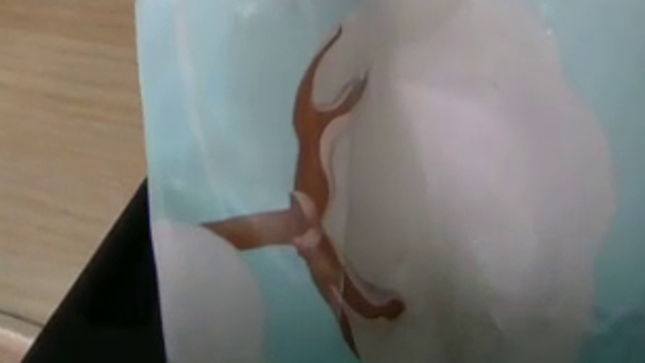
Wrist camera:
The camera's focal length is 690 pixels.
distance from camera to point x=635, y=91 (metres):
0.07
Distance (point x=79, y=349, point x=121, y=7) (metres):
0.21
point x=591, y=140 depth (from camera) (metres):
0.07
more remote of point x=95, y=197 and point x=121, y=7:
point x=121, y=7
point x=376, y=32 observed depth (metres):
0.08
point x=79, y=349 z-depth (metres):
0.08
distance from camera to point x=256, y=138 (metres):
0.08
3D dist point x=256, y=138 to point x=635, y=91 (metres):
0.04
